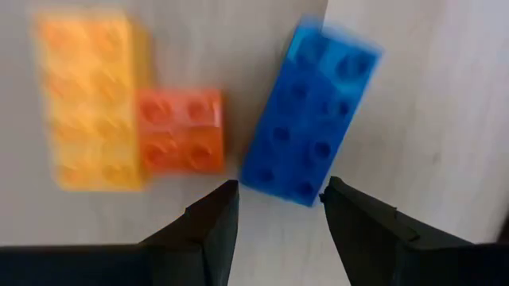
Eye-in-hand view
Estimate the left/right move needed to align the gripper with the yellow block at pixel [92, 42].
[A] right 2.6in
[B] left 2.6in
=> B
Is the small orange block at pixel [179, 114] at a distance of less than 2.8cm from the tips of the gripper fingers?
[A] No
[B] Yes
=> A
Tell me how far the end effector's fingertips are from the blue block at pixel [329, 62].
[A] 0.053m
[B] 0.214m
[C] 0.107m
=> A
